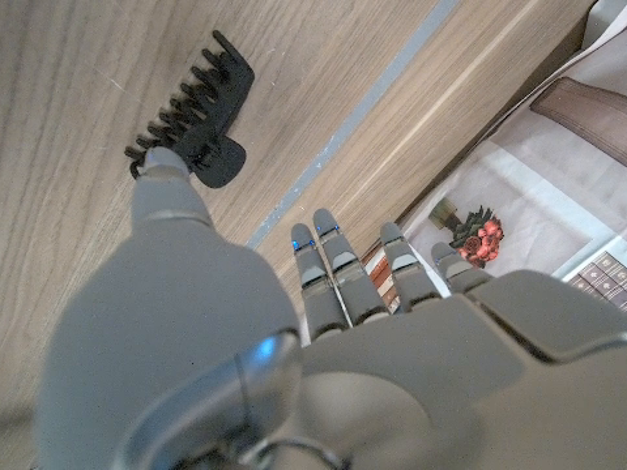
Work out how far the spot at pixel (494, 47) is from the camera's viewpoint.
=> approx. 321 mm
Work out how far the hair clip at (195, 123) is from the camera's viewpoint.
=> approx. 193 mm
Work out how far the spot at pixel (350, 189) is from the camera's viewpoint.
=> approx. 390 mm
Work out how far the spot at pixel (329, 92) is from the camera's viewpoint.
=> approx. 266 mm
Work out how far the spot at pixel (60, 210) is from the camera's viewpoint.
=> approx. 236 mm
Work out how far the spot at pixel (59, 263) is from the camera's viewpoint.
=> approx. 270 mm
